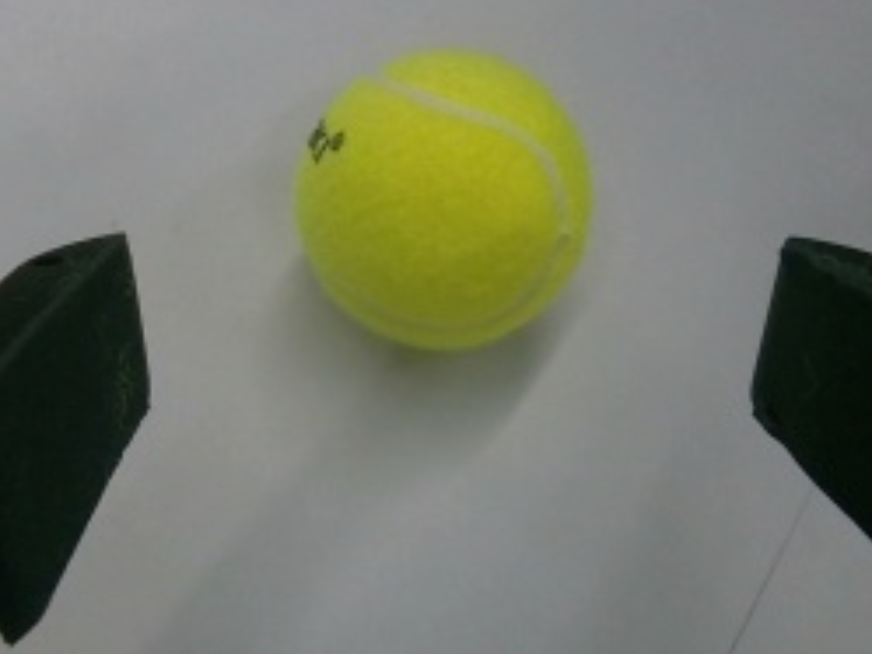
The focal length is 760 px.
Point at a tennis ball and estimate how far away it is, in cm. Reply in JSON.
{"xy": [443, 176], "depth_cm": 14.5}
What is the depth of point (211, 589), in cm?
16.0
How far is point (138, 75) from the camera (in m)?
0.219
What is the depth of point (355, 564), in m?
0.168
